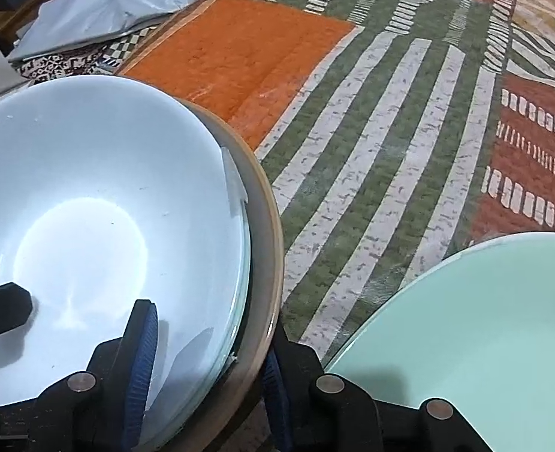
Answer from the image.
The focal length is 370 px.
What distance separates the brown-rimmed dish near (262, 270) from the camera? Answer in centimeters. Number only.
10.0

